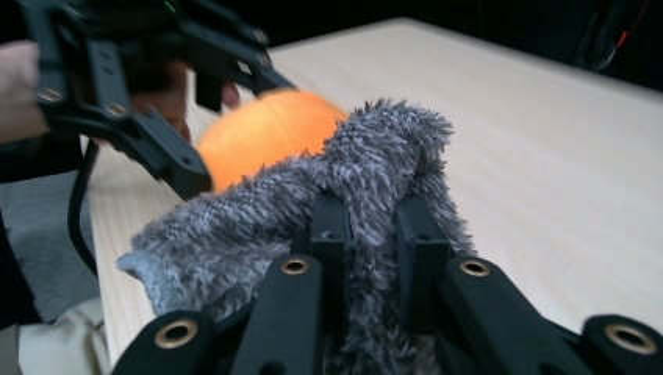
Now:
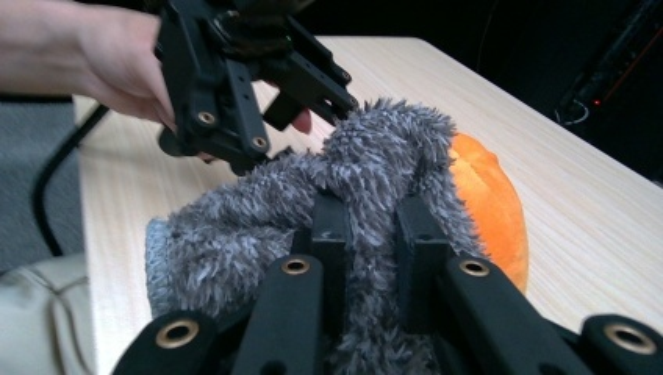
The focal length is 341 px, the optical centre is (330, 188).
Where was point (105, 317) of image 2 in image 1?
[118, 335]
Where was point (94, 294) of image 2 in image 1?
[107, 316]
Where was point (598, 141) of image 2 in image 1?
[634, 76]
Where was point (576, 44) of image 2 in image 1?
out of view
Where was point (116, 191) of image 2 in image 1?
[121, 223]
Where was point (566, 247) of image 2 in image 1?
[579, 187]
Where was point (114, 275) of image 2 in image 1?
[124, 296]
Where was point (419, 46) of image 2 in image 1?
[403, 25]
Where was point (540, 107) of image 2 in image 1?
[558, 56]
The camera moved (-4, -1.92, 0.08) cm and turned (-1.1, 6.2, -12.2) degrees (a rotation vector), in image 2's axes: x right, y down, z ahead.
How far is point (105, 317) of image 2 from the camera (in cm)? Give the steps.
Match in image 1: (118, 335)
Lens distortion: small
With the camera's turn undone = (118, 335) rotated by (1.1, -6.2, 12.2) degrees = (36, 284)
Shift in x = 36 - 105 = -69 px
Pixels from centre = 36 - 330 = -294 px
Depth = (focal length * move right - pixels from centre * move ahead) / shift = (341 * (-4) - (-294) * 0.08) / (-69) = (-1364 - (-23.52)) / (-69) = -1340.48 / (-69) = 19.4 cm
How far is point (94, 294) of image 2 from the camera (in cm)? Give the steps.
Match in image 1: (107, 316)
Lens distortion: small
With the camera's turn undone = (107, 316) rotated by (1.1, -6.2, 12.2) degrees = (28, 261)
Shift in x = 28 - 94 = -66 px
Pixels from centre = 28 - 330 = -302 px
Depth = (focal length * move right - pixels from centre * move ahead) / shift = (341 * (-4) - (-302) * 0.08) / (-66) = (-1364 - (-24.16)) / (-66) = -1339.84 / (-66) = 20.3 cm
